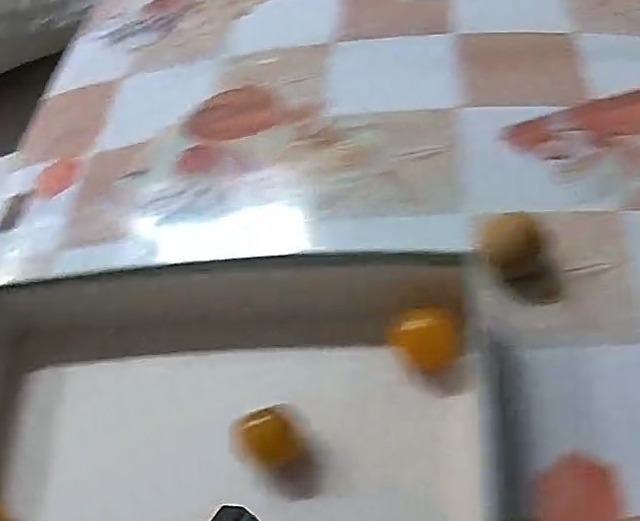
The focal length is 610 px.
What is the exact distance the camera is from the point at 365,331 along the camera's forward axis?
227 millimetres

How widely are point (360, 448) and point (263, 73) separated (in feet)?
0.706

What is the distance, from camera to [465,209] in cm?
25.1

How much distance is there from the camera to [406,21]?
1.092 ft

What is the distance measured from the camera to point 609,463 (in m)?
0.182

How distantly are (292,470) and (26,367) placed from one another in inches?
5.48

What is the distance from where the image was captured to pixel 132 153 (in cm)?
31.5

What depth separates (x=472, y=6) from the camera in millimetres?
331

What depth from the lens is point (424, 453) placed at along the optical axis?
0.644ft

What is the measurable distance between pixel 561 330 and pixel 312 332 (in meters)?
0.095

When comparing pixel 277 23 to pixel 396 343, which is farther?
pixel 277 23

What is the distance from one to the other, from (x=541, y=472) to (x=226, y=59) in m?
0.280

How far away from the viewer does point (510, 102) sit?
28.1 cm

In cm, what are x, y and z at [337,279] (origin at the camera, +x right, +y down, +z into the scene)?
(0.6, 0.7, 21.6)

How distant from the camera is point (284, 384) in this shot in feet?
0.726

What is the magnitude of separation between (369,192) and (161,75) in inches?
6.62

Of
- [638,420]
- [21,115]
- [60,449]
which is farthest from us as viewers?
[21,115]

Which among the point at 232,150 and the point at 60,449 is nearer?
the point at 60,449

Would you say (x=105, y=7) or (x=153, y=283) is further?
(x=105, y=7)

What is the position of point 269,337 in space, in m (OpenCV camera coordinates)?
(-0.020, 0.029, 0.233)

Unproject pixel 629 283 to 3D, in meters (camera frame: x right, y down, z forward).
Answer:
(0.121, 0.007, 0.217)

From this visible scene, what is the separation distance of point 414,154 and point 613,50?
13.5cm

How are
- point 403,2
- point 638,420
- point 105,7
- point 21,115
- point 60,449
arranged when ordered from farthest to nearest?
point 21,115
point 105,7
point 403,2
point 60,449
point 638,420
